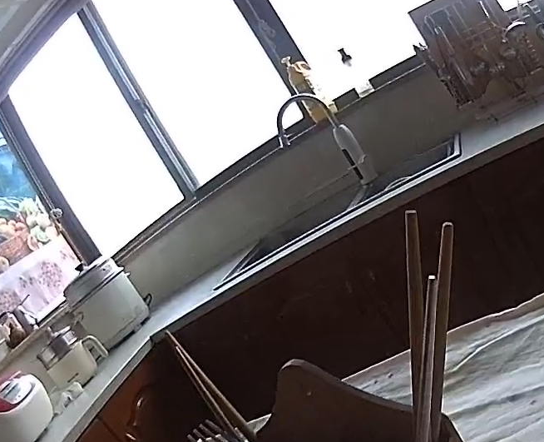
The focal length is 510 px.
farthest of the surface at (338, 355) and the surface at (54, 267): The surface at (54, 267)
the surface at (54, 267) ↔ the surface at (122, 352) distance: 0.8 m
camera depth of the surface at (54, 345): 1.6 m
